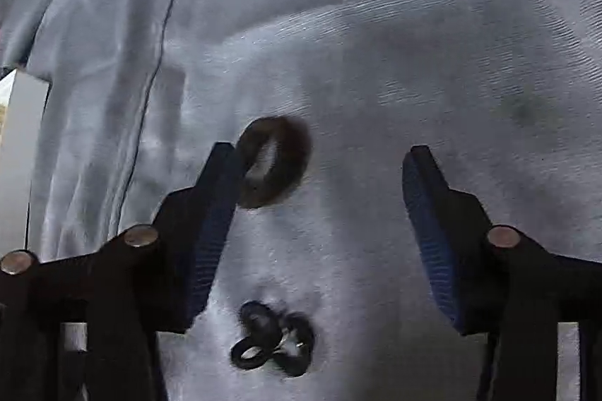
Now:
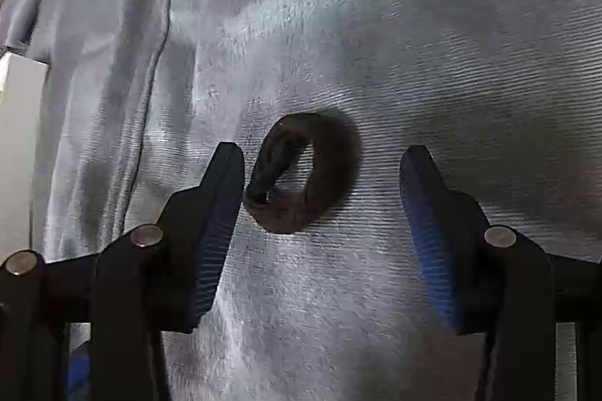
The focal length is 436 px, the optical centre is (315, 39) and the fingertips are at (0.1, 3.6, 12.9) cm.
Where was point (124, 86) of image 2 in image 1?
[123, 103]
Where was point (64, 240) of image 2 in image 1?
[64, 237]
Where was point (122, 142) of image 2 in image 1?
[120, 150]
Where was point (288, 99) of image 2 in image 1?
[265, 113]
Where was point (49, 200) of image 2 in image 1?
[47, 203]
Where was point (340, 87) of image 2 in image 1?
[307, 104]
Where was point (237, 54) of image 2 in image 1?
[221, 76]
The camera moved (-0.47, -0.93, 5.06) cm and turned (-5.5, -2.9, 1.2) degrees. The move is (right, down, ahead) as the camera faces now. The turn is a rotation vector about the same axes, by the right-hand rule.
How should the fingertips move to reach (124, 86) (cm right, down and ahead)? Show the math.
Match in image 1: (123, 103)
Lens distortion: too large to triangulate
Depth by eye ≈ 25.2 cm
Right of the camera ≈ -11.9 cm
Down from the camera ≈ 2.9 cm
Offset = (right, down, depth) - fingertips = (-11.9, 2.9, 25.2) - (0.1, 3.6, 12.9) = (-12.0, -0.7, 12.3) cm
Would the fingertips close on that exact spot? no
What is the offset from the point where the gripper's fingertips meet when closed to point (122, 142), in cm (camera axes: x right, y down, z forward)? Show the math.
Match in image 1: (120, 150)
Lens distortion: too large to triangulate
Depth by eye ≈ 23.3 cm
Right of the camera ≈ -11.3 cm
Down from the camera ≈ 6.1 cm
Offset = (right, down, depth) - fingertips = (-11.3, 6.1, 23.3) - (0.1, 3.6, 12.9) = (-11.4, 2.5, 10.4) cm
Would the fingertips close on that exact spot? no
